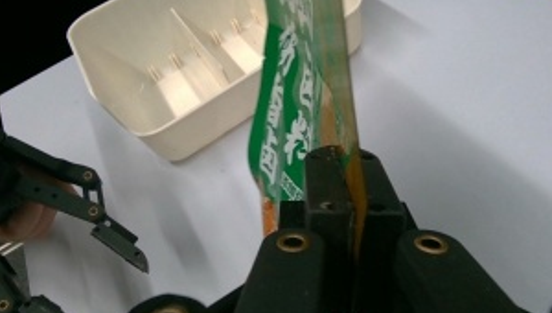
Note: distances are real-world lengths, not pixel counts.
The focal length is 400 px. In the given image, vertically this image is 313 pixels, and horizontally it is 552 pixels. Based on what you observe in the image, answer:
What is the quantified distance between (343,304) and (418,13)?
36.8 centimetres

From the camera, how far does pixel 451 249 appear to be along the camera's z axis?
6.7cm

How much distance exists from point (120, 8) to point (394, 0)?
269 mm

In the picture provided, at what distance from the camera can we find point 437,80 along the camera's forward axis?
0.324 metres

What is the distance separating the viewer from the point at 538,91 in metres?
0.289

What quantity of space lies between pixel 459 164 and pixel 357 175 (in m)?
0.222

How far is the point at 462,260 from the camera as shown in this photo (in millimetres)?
64

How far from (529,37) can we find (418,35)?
9.1 cm

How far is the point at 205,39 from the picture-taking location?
425 mm

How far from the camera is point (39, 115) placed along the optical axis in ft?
1.490

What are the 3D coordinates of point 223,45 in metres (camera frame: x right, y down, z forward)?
(-0.056, -0.121, 0.434)

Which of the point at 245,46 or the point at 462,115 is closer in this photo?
the point at 462,115

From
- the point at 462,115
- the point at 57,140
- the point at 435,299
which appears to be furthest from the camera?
the point at 57,140

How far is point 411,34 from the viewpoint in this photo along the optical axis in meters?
0.367

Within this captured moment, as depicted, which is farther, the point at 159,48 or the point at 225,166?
the point at 159,48

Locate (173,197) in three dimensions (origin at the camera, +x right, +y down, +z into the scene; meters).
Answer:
(-0.082, 0.034, 0.332)

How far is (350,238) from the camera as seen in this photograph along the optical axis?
3.03 inches
